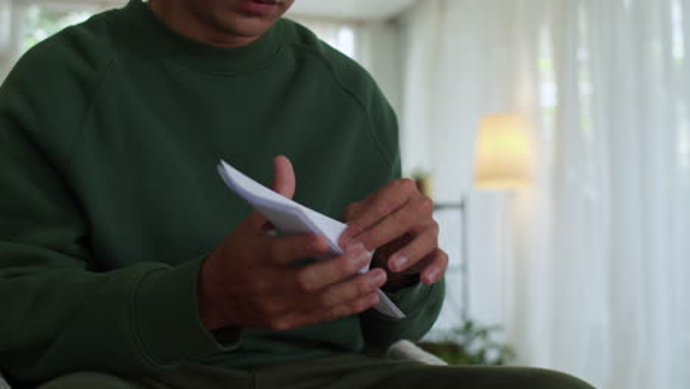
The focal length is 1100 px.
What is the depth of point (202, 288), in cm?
100.0
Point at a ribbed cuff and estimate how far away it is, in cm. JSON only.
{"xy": [176, 317], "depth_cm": 100.0}
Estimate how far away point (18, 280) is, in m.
1.078
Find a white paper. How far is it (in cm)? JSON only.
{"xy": [295, 220], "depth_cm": 89.1}
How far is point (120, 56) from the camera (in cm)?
125.8
